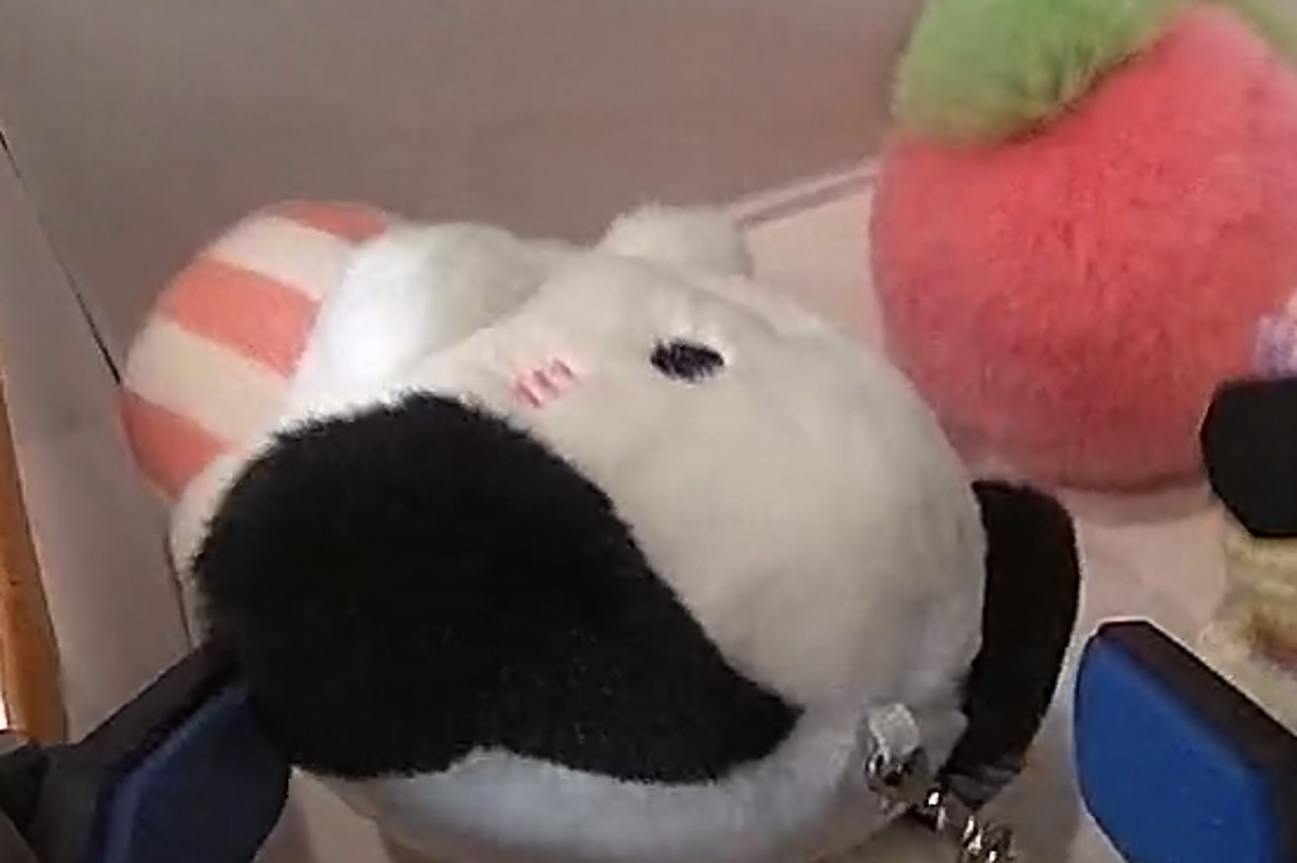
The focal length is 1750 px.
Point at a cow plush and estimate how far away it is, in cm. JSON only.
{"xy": [596, 566], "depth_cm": 15.0}
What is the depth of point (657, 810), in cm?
15.1
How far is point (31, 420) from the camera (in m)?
0.204
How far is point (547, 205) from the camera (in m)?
0.317
